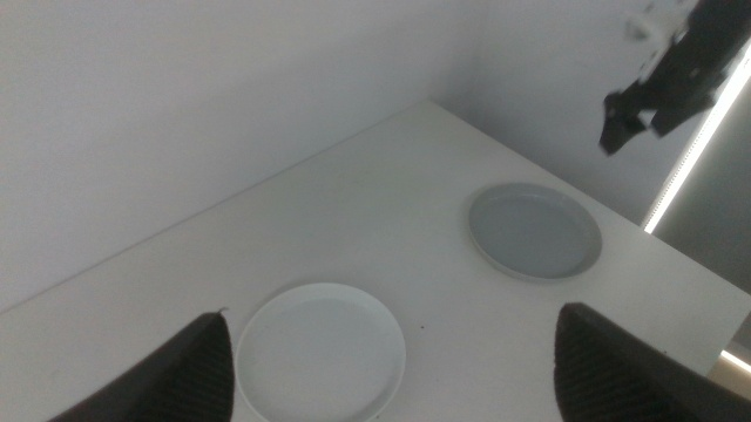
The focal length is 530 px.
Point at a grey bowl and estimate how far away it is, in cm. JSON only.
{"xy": [534, 230], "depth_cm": 75.4}
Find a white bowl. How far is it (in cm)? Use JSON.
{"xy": [319, 349], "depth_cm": 61.5}
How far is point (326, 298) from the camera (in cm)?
66.3
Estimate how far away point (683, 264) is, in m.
0.722
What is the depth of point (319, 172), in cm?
83.2
